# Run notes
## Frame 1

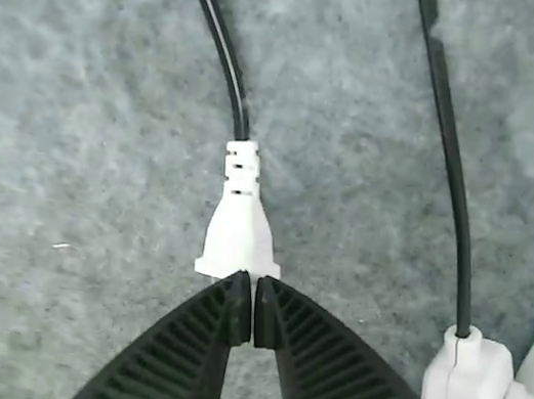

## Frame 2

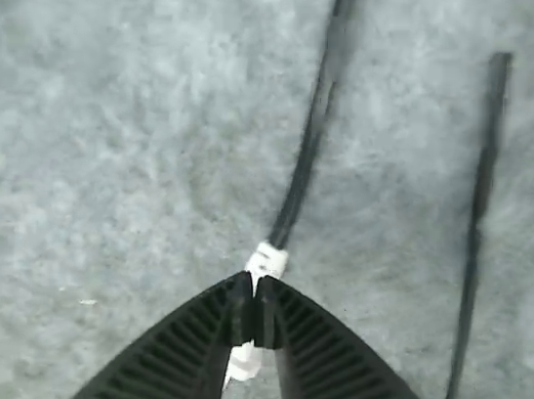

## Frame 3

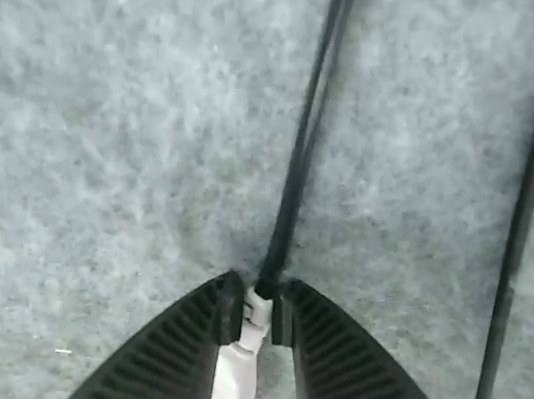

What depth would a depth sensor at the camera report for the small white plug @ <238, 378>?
roughly 12.5 centimetres

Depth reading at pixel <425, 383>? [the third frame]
roughly 13.2 centimetres

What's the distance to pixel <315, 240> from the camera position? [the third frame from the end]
roughly 14.3 centimetres

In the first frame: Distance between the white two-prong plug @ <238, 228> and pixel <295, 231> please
roughly 1.9 centimetres

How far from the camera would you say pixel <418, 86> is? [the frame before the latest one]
roughly 12.3 centimetres

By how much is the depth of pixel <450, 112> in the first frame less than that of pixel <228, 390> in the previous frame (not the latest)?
2.6 centimetres

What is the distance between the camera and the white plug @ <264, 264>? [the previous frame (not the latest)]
roughly 14.1 centimetres

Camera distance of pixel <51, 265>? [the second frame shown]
roughly 14.3 centimetres

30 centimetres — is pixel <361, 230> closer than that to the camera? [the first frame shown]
yes

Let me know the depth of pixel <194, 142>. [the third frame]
roughly 10.7 centimetres

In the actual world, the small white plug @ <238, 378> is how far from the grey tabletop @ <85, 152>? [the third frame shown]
roughly 7.0 centimetres

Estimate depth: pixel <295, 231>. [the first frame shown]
roughly 14.2 centimetres

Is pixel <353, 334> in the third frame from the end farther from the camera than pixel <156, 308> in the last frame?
no

